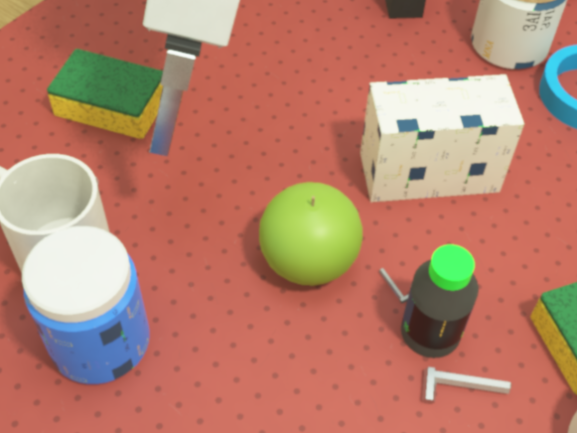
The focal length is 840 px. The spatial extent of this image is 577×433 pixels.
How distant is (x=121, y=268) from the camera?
0.572m

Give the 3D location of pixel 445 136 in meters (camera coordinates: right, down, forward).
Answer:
(0.128, -0.065, 0.681)

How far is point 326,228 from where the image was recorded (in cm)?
63.8

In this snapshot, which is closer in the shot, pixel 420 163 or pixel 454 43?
pixel 420 163

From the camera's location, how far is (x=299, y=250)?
63.8 centimetres

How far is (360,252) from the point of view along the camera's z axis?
71.3 centimetres

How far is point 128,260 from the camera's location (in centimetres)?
58.2

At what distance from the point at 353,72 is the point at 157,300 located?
0.315m

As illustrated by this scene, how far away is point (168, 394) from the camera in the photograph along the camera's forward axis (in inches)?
24.99

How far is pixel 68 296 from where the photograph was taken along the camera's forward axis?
55.9cm

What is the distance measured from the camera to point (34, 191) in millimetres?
682

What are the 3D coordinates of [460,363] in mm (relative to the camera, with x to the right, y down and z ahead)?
(134, 115, 653)

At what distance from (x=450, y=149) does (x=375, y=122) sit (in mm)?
66

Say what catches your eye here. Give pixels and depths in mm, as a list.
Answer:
- jar (520, 9): 780 mm
- bottle (440, 302): 596 mm

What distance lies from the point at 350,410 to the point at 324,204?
0.514 feet

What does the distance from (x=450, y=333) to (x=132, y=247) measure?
27.3cm
